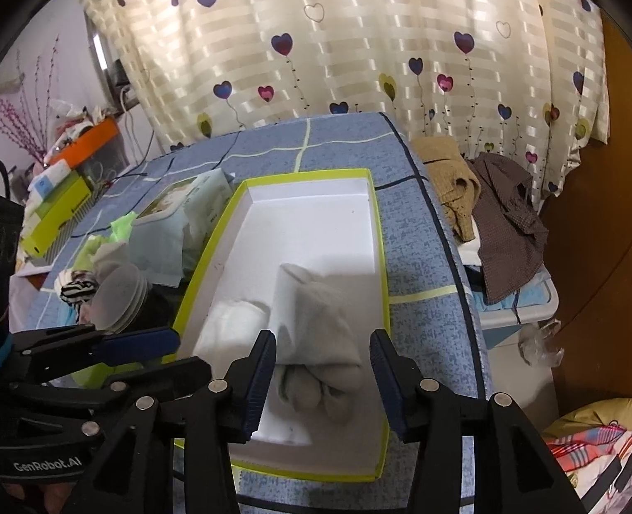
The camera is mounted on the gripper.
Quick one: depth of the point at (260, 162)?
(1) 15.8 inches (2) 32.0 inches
(1) 15.8 inches
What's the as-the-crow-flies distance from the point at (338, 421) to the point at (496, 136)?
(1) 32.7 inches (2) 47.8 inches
(1) 32.7 inches
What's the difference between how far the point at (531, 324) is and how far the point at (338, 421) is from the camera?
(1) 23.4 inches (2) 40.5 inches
(1) 23.4 inches
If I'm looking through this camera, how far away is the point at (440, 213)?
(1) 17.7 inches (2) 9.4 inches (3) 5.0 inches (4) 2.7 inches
(2) 9.4 inches
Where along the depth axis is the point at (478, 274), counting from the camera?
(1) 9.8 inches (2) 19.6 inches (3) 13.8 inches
(2) 19.6 inches
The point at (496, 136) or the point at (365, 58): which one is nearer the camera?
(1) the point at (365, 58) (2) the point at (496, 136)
(1) the point at (365, 58)
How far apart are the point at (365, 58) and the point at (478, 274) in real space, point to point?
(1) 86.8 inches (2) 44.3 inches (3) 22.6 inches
(3) 22.6 inches
